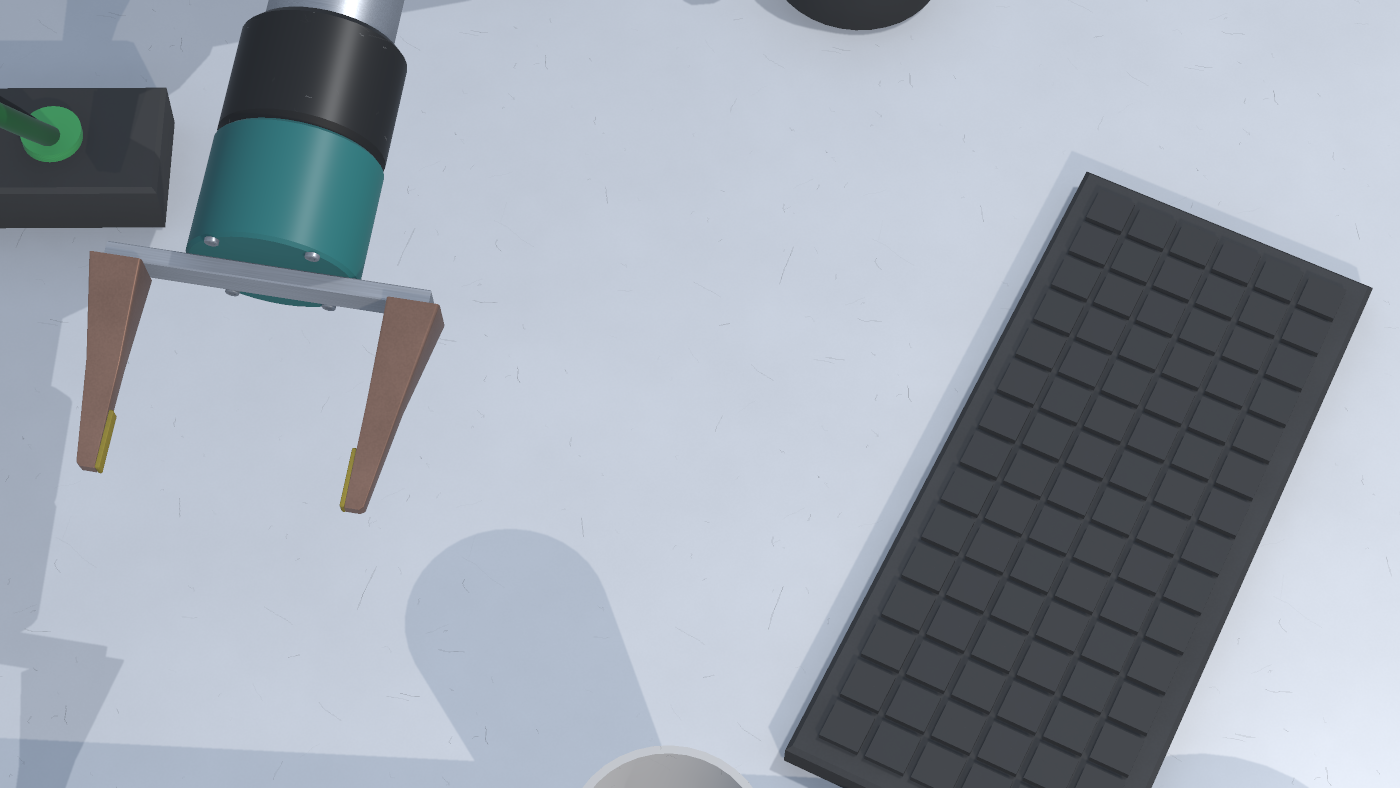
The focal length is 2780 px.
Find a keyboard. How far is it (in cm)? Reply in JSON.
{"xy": [1086, 511], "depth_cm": 110.4}
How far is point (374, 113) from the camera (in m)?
0.942
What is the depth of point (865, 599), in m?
1.086
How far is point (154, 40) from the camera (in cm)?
123.3
